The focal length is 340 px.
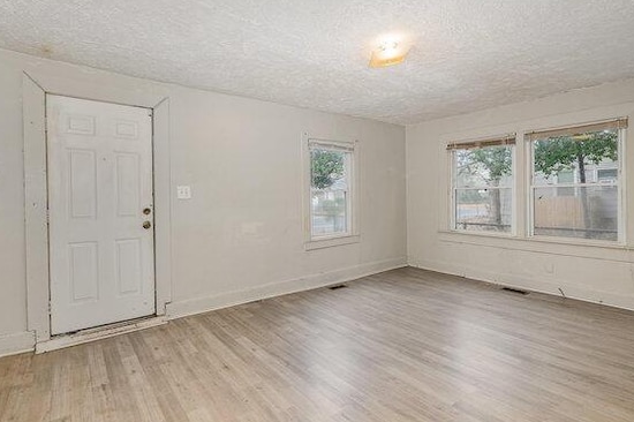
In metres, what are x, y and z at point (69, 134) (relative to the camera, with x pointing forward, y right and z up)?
(2.87, -2.17, 0.67)

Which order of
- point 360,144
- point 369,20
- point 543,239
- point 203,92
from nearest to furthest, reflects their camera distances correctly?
point 369,20
point 203,92
point 543,239
point 360,144

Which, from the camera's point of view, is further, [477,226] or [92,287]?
[477,226]

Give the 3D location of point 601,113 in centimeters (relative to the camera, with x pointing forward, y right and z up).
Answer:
(390, 309, 106)

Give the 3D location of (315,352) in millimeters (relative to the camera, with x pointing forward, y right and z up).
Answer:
(2715, -20, -1129)

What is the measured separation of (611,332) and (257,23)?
12.8 ft

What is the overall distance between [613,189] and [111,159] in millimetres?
5244

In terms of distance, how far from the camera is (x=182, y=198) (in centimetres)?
350

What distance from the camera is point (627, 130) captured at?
376 centimetres

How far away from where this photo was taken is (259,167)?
13.5 ft

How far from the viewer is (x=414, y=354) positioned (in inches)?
106

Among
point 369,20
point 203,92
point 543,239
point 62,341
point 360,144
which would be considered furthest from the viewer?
point 360,144

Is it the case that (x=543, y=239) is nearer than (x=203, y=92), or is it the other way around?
(x=203, y=92)

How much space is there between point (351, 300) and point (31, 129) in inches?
139

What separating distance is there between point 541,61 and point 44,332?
4882mm

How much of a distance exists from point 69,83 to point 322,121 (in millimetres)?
2881

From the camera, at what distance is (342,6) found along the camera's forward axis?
216 centimetres

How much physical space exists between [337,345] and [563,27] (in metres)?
2.90

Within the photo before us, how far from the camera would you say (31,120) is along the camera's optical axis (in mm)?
2687

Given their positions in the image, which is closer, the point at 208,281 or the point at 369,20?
the point at 369,20

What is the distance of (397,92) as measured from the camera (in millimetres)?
3980

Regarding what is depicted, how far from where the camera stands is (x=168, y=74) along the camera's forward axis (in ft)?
10.4

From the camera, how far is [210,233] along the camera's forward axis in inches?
146
